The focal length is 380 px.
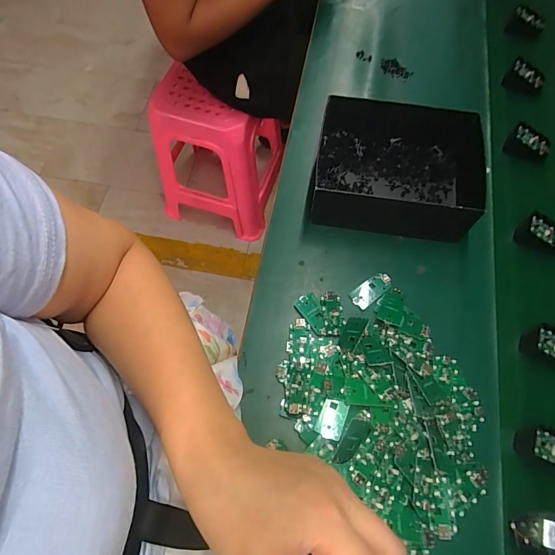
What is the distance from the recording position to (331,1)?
32.97 inches

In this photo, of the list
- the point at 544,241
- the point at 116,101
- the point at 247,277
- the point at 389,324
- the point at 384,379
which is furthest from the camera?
the point at 116,101

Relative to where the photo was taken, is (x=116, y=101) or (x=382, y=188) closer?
(x=382, y=188)

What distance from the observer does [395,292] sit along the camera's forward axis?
0.563 m

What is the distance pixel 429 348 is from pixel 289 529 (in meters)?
0.399

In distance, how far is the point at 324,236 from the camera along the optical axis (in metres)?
0.611

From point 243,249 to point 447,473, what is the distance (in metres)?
1.090

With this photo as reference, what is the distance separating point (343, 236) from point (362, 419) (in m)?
0.282

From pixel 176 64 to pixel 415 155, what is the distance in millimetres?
809

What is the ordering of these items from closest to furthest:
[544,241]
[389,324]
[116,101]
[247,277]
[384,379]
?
[384,379] < [389,324] < [544,241] < [247,277] < [116,101]

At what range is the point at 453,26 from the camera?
787 millimetres

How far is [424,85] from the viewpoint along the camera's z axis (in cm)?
75.7

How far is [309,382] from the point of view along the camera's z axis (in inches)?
19.04

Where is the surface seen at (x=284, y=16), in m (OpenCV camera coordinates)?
(0.015, -0.574, 0.867)

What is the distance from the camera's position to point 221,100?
105.8cm

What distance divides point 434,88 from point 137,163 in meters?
1.250

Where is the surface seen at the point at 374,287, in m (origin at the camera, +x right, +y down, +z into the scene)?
(0.143, 0.015, 0.567)

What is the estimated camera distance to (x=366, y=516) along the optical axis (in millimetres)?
202

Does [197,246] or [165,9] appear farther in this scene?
[197,246]

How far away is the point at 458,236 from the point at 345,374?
285 mm

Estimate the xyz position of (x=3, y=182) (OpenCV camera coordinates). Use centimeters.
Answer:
(-13.6, -4.7, 19.1)

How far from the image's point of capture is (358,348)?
0.505 meters

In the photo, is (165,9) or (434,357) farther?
(165,9)
